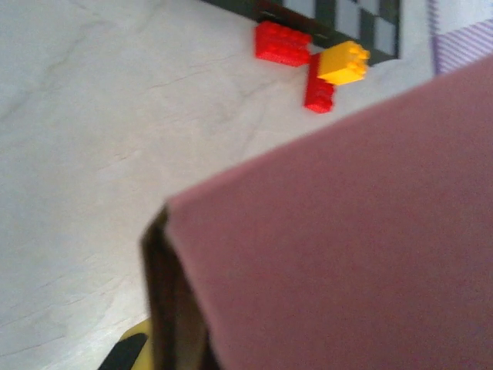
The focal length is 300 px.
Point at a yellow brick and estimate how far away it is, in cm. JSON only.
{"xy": [343, 65], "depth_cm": 32.3}
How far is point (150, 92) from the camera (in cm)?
25.5
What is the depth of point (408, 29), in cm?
50.6
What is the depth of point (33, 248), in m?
0.21
